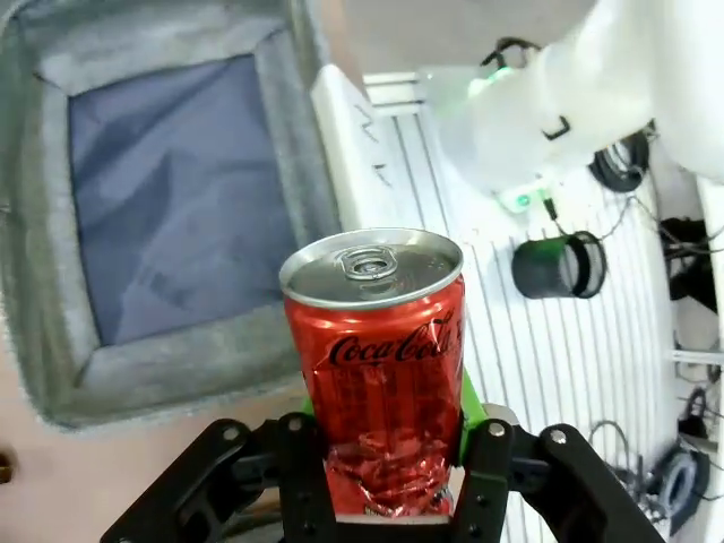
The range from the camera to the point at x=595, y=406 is 55.0 centimeters.
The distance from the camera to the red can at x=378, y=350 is 9.6 centimeters.
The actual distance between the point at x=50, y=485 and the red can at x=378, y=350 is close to 34.8 centimeters.
